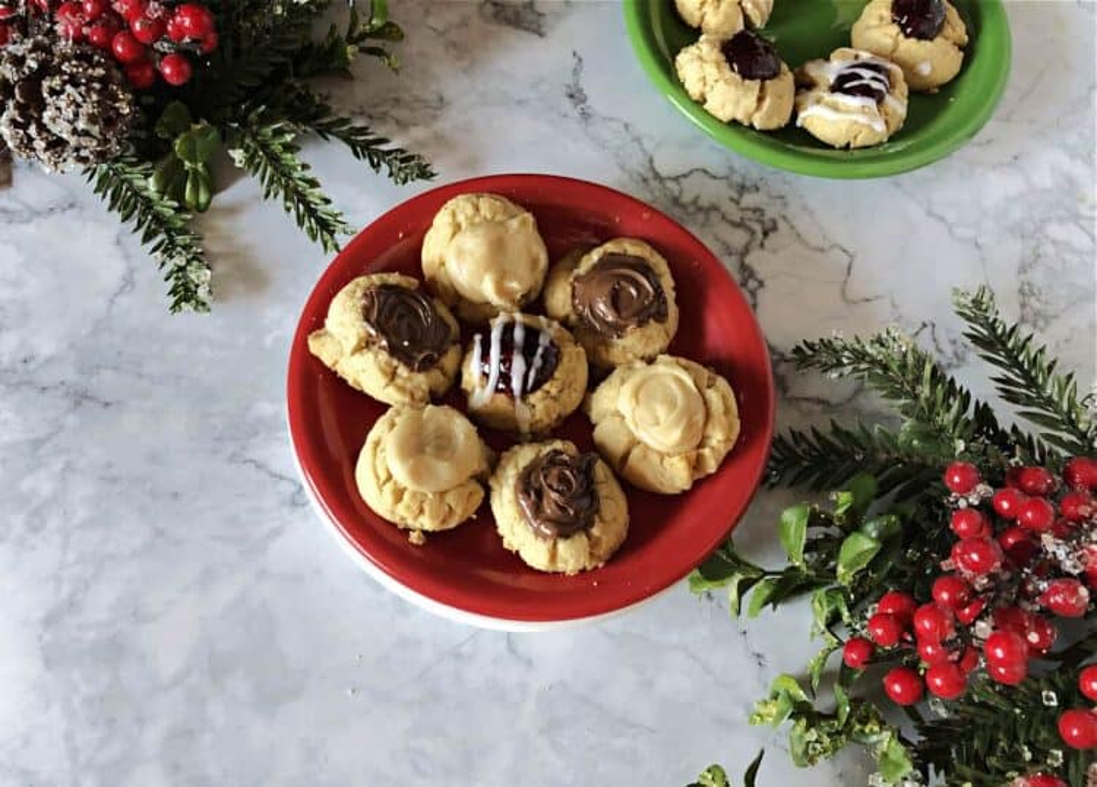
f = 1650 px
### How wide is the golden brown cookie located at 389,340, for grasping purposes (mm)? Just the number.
53

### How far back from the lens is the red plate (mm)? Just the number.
621

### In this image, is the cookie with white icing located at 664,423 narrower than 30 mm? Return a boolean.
False

